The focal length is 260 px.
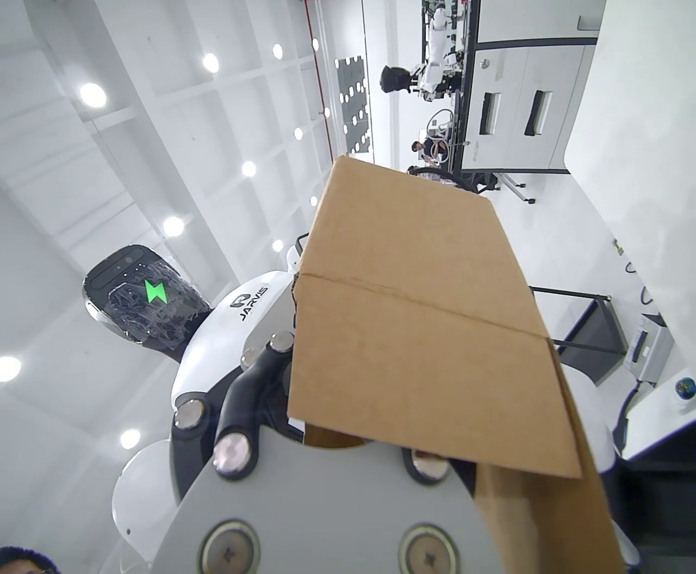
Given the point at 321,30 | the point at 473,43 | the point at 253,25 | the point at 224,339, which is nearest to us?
the point at 224,339

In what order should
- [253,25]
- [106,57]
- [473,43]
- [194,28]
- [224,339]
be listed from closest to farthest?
1. [224,339]
2. [473,43]
3. [106,57]
4. [194,28]
5. [253,25]

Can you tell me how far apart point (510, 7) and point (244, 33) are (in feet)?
19.758

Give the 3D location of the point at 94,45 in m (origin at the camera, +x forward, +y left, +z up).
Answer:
(2.618, 2.874, 2.710)

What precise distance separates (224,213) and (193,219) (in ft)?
2.193

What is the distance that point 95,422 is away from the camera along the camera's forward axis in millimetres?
3048

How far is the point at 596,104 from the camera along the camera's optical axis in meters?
0.416

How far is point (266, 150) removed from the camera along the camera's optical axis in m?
5.345

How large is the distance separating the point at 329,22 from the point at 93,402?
30.722ft

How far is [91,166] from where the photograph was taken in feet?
8.309

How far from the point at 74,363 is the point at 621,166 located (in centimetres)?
445.9

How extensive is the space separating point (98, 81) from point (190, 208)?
1.798 metres

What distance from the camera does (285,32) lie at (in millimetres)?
5523

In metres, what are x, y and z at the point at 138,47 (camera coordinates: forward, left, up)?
(3.001, 2.611, 2.961)

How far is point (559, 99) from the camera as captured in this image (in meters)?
0.683

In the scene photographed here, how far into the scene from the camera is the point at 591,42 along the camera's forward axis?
56.7cm

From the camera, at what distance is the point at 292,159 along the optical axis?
611.6 centimetres

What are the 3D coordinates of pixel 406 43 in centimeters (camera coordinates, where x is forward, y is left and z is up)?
(608.9, -155.0, 582.4)

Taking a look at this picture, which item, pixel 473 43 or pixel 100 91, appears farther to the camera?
pixel 100 91

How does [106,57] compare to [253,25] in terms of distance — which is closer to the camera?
[106,57]

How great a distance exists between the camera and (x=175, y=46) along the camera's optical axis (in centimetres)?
346.5

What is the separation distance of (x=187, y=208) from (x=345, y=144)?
5346mm

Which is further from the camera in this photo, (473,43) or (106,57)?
(106,57)
